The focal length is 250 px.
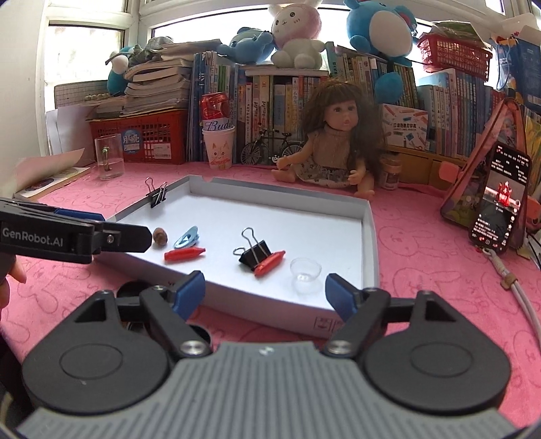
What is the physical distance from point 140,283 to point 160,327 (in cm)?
18.2

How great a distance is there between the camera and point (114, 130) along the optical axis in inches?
25.90

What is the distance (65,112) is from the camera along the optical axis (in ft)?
1.819

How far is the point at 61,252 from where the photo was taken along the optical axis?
10.3cm

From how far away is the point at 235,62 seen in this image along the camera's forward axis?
0.599 m

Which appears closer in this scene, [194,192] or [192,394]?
[192,394]

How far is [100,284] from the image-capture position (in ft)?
0.711

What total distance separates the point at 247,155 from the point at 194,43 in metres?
0.359

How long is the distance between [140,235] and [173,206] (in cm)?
22.5

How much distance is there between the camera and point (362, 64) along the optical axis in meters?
0.523

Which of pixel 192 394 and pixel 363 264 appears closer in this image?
pixel 192 394

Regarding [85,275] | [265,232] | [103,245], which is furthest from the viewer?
[265,232]

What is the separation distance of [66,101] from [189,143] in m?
0.481

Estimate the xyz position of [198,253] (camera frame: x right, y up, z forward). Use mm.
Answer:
(-76, -41, 267)

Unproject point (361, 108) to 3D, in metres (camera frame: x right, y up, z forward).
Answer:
(0.186, 0.213, 0.445)

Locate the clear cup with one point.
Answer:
[305,272]

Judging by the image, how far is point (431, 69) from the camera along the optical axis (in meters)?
0.490

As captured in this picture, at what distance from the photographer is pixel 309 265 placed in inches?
10.46
